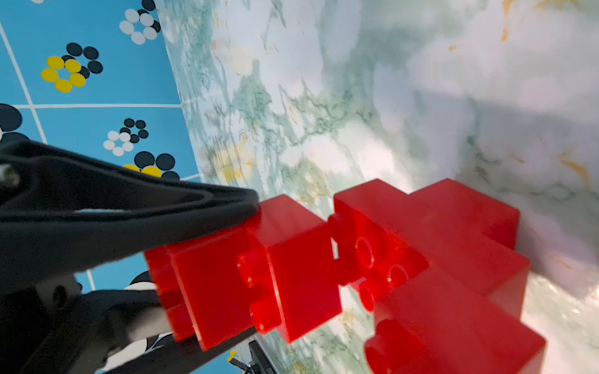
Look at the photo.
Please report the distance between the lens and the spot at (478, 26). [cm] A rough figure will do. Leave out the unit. 10
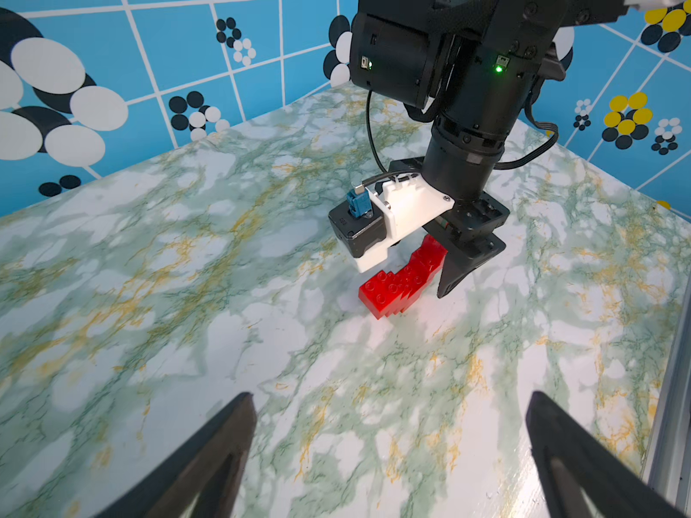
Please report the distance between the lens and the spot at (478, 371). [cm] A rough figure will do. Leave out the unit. 32
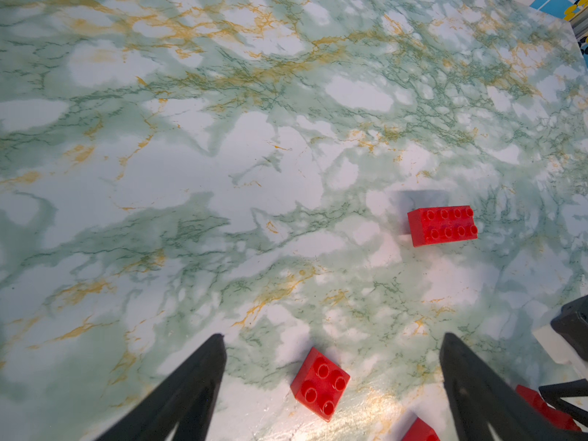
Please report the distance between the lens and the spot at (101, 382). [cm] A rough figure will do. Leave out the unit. 18
